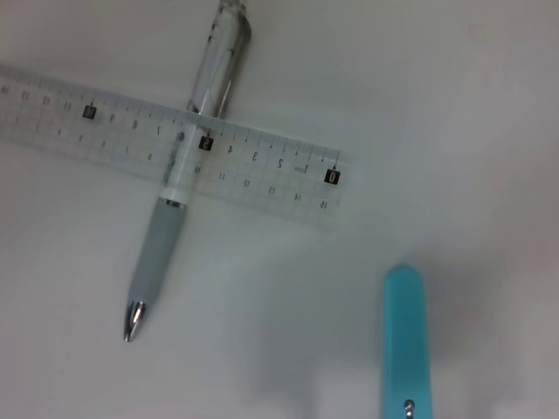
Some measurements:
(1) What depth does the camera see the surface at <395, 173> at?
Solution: approx. 20.7 cm
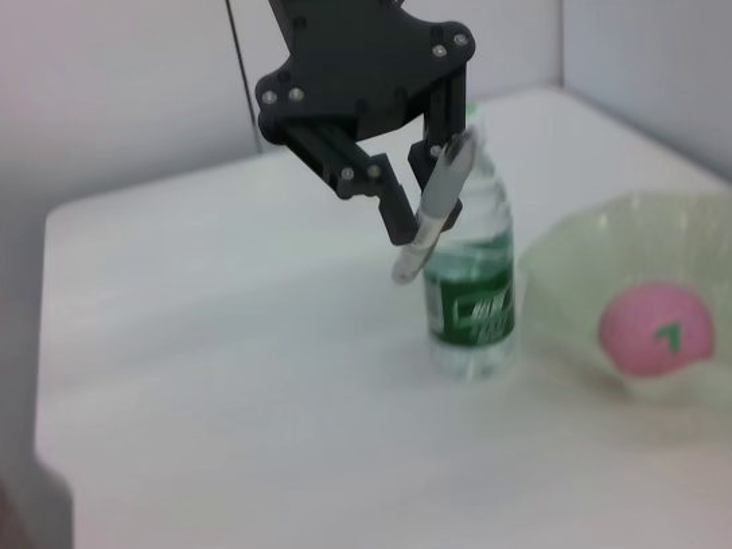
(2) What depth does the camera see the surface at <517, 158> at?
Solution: approx. 83.0 cm
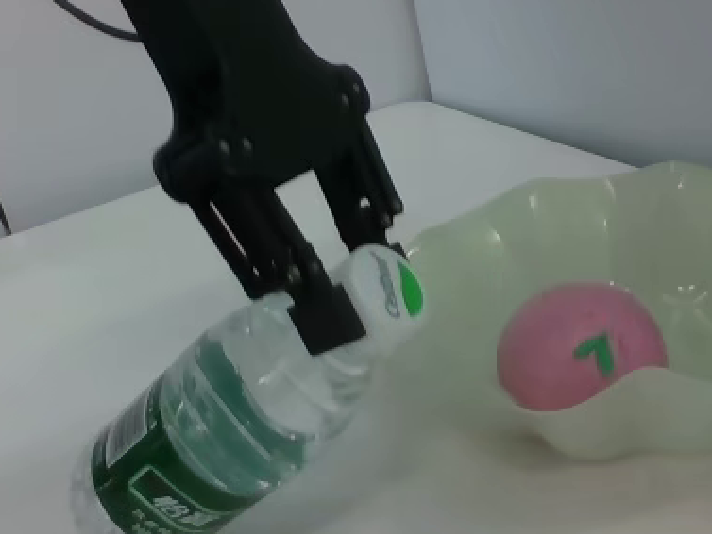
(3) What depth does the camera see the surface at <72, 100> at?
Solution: approx. 88.0 cm
